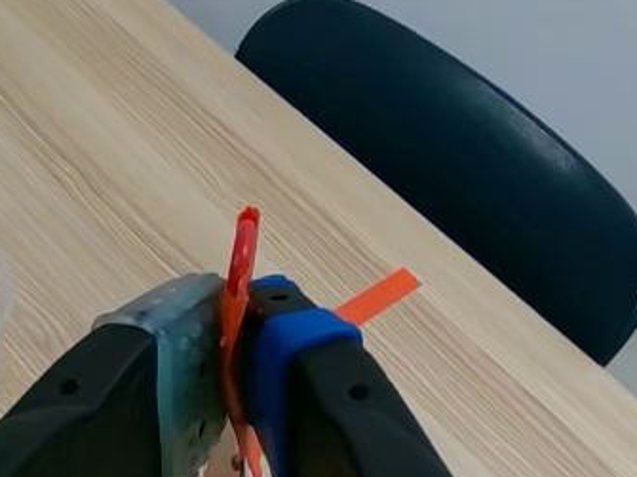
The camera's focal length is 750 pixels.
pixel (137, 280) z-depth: 48.3 cm.
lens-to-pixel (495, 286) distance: 57.9 cm.
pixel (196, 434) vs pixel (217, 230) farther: Pixel (217, 230).
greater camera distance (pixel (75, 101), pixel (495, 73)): Pixel (495, 73).
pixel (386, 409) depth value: 8.6 cm.
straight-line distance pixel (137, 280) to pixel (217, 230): 7.6 cm.
